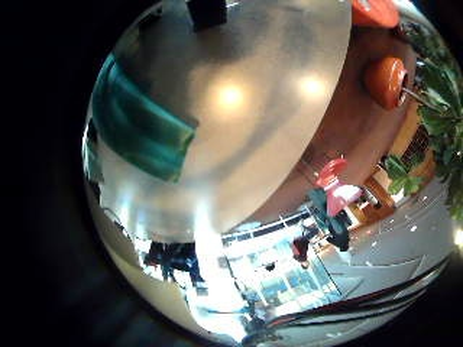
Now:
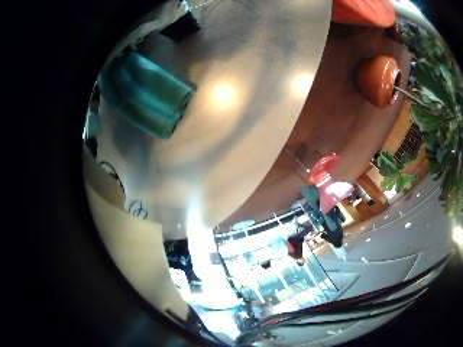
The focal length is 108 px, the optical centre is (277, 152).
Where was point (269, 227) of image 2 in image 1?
[275, 229]
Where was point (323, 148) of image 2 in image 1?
[331, 150]
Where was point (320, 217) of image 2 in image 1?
[326, 220]
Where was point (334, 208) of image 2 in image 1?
[341, 212]
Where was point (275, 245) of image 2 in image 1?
[280, 247]
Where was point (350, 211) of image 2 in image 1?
[357, 215]
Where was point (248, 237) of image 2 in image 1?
[253, 239]
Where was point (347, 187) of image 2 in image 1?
[355, 190]
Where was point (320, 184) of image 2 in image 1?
[328, 187]
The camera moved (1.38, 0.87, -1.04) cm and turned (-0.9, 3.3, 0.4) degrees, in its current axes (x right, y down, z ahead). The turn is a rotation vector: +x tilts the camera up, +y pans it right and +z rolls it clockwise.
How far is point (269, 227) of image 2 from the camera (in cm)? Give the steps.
In image 1: (275, 229)
Lens distortion: too large to triangulate
Depth ≈ 275.9 cm
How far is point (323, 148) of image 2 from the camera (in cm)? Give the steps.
In image 1: (331, 150)
Lens distortion: small
Corrected for the turn = (331, 150) rotated by (0.9, -3.3, -0.4) degrees = (323, 148)
Shift in x = 323 − 323 = 0 px, too small to triangulate
Depth ≈ 161.5 cm
